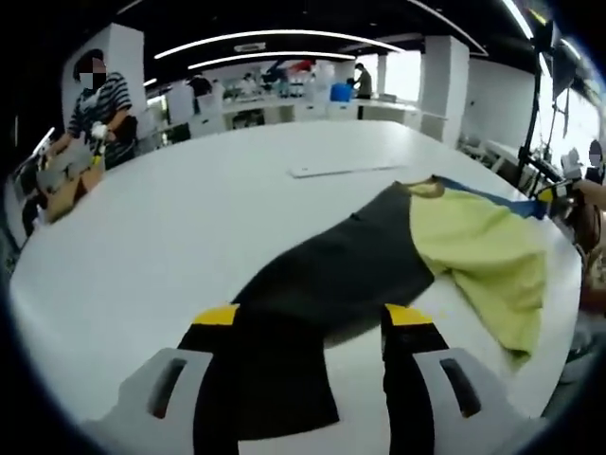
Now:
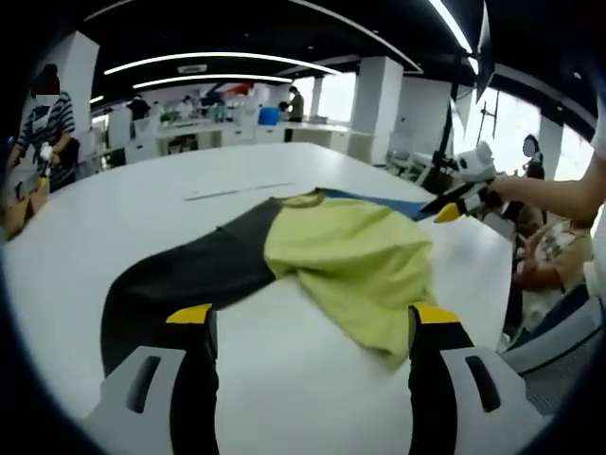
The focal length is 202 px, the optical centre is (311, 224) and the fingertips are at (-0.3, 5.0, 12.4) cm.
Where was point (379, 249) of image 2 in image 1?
[517, 255]
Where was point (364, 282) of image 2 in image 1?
[503, 287]
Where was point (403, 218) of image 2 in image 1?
[523, 220]
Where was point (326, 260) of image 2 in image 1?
[477, 262]
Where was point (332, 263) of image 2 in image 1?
[482, 267]
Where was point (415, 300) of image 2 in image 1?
[538, 307]
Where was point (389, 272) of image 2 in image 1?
[523, 278]
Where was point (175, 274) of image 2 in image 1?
[322, 272]
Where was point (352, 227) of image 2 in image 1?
[482, 226]
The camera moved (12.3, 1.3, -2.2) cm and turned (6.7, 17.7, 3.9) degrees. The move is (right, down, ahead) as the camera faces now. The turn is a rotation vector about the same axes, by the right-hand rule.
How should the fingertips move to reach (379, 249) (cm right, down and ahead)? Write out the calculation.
Same point in image 1: (517, 255)
Lens distortion: too large to triangulate
Estimated depth ~ 23.4 cm
Right of the camera ~ 8.3 cm
Down from the camera ~ 3.0 cm
Offset = (right, down, depth) - fingertips = (8.3, 3.0, 23.4) - (-0.3, 5.0, 12.4) = (8.6, -2.0, 11.0) cm
Between the fingers? no
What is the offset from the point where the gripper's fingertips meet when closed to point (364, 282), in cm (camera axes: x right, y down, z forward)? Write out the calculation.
Same point in image 1: (503, 287)
Lens distortion: too large to triangulate
Estimated depth ~ 22.8 cm
Right of the camera ~ 6.3 cm
Down from the camera ~ 6.9 cm
Offset = (right, down, depth) - fingertips = (6.3, 6.9, 22.8) - (-0.3, 5.0, 12.4) = (6.6, 1.9, 10.4) cm
Between the fingers? no
